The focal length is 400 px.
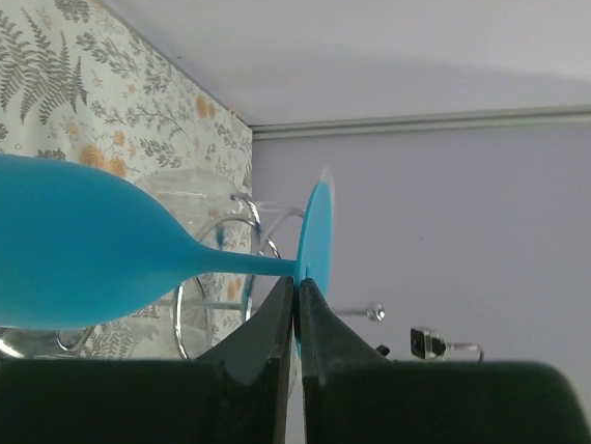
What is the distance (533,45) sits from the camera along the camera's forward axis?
1.876 feet

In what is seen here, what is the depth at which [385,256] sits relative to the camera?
2.983 feet

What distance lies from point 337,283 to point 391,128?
37.4 cm

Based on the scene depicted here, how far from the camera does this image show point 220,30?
546 mm

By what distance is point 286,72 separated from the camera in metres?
0.673

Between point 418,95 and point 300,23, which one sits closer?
point 300,23

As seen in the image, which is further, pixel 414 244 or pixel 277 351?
pixel 414 244

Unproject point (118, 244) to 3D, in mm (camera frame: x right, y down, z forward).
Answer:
(-71, 9, 163)

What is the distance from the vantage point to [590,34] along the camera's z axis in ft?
1.785

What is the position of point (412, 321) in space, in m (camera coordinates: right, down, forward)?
(0.260, 0.221, 0.886)

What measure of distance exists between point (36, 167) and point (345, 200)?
0.800 m

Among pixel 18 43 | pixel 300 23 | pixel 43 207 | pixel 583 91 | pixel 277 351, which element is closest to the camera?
pixel 277 351

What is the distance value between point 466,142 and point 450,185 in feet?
0.328

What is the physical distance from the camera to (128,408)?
32 millimetres

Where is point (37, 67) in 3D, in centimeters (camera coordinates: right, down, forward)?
(-23.8, -14.2, 37.8)

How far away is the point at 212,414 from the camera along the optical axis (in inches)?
1.40

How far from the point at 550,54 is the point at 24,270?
71.5 cm

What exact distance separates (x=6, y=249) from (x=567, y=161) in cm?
97.8

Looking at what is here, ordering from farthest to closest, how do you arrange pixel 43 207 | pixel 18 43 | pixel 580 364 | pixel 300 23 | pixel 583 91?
pixel 580 364
pixel 583 91
pixel 300 23
pixel 18 43
pixel 43 207

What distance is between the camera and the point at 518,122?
85.7 cm

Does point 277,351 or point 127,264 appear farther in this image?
point 127,264

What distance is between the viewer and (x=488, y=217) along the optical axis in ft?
2.834

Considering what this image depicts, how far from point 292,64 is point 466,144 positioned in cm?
45.6
